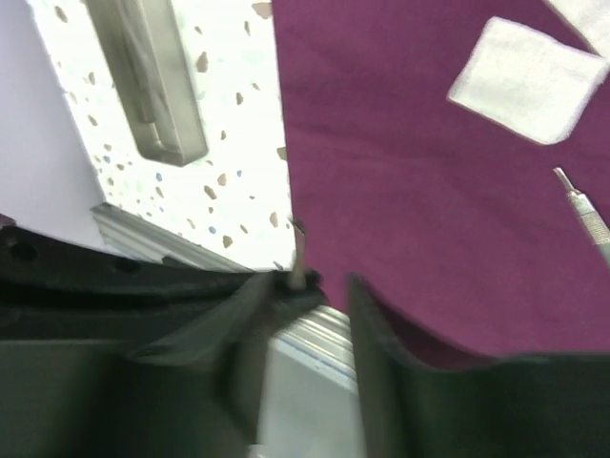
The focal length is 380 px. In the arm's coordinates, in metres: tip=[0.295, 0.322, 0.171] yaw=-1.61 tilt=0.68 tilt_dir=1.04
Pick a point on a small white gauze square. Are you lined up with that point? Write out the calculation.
Small white gauze square: pixel (530, 83)
Spot straight below the gripper: (442, 160)
Error right in the picture: about 0.040 m
Error up in the picture: about 0.056 m
Picture right, in the arm's axes = (cos(yaw), sin(yaw)) = (cos(-1.61), sin(-1.61)) = (-0.039, -0.999)
Picture up, in the arm's axes = (-sin(yaw), cos(yaw)) = (0.999, -0.039)
Move = error right * picture right + error up * picture up = 0.040 * (-0.039, -0.999) + 0.056 * (0.999, -0.039) = (0.054, -0.042) m
Goal = tip + move = (0.295, 0.322) + (0.054, -0.042) = (0.349, 0.280) m
Distance to move = sqrt(0.054^2 + (-0.042)^2) = 0.068 m
Lined up (within 0.02 m)? 0.068 >= 0.02, so no
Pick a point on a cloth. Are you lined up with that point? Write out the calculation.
Cloth: pixel (422, 197)
Spot straight below the gripper: (442, 160)
Error right in the picture: about -0.010 m
Error up in the picture: about -0.032 m
Picture right, in the arm's axes = (cos(yaw), sin(yaw)) = (cos(-1.61), sin(-1.61)) = (-0.039, -0.999)
Picture up, in the arm's axes = (-sin(yaw), cos(yaw)) = (0.999, -0.039)
Move = error right * picture right + error up * picture up = -0.010 * (-0.039, -0.999) + (-0.032) * (0.999, -0.039) = (-0.032, 0.011) m
Goal = tip + move = (0.295, 0.322) + (-0.032, 0.011) = (0.263, 0.333) m
Distance to move = sqrt((-0.032)^2 + 0.011^2) = 0.034 m
Lined up (within 0.02 m)? 0.034 >= 0.02, so no
